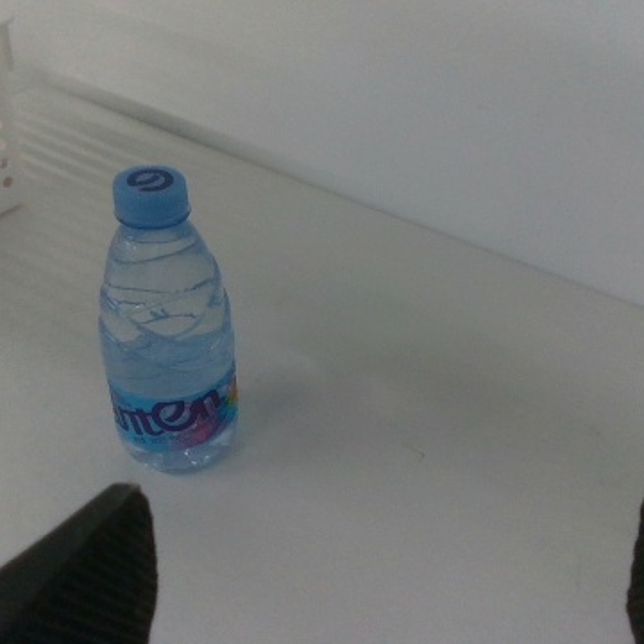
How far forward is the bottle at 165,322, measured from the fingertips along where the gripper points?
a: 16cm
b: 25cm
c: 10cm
b
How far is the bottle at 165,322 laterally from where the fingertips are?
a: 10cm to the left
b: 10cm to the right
a
